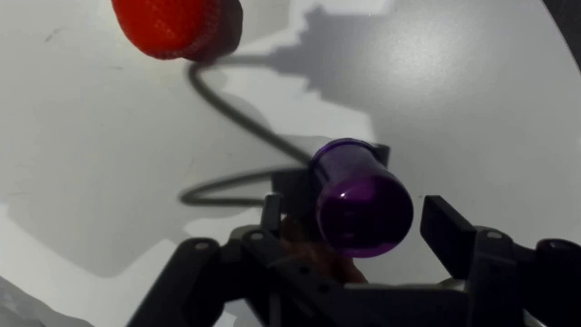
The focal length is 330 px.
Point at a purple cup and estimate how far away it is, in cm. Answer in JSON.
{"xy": [363, 213], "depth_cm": 15.5}
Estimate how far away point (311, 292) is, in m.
0.085
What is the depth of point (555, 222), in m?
0.228
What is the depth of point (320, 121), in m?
0.197
